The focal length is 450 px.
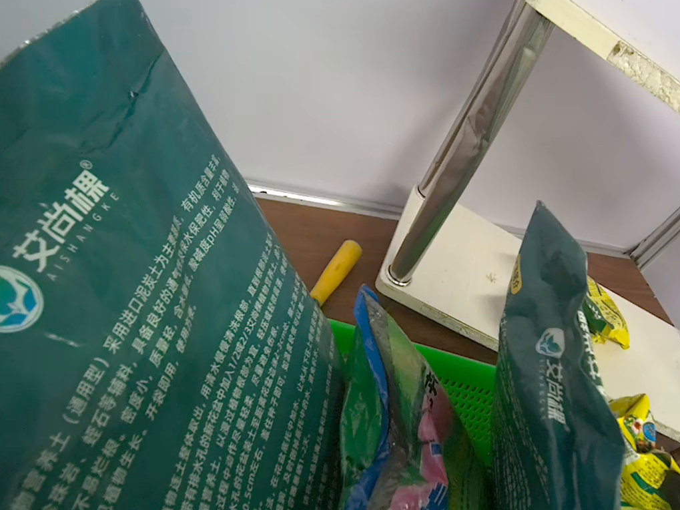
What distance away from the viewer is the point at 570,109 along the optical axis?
581 mm

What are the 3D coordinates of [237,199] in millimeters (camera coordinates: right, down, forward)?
(-45, -23, 232)

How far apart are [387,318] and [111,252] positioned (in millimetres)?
151

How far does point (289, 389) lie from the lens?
0.782 feet

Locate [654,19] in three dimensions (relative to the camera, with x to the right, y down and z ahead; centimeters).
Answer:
(37.1, -26.4, 47.8)

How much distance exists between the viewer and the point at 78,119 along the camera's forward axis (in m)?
0.171

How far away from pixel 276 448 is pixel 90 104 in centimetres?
14.8

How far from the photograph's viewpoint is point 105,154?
0.576 feet

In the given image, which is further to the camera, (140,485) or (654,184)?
(654,184)

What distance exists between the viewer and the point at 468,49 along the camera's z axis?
1.624ft

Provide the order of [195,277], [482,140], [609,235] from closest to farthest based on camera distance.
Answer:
[195,277] < [482,140] < [609,235]

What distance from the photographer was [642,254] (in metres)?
0.786

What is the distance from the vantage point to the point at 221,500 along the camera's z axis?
0.609ft

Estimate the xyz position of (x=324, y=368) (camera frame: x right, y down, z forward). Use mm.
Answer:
(-7, 63, 273)

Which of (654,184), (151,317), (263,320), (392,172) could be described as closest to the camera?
(151,317)

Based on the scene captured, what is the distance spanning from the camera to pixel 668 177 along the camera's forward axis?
26.73 inches

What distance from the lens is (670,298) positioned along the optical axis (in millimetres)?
734

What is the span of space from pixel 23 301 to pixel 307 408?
0.138 metres

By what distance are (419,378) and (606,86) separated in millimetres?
530

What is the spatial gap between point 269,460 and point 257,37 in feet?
1.293

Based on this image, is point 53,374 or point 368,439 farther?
point 368,439

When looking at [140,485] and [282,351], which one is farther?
[282,351]

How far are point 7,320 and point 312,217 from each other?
0.461 m
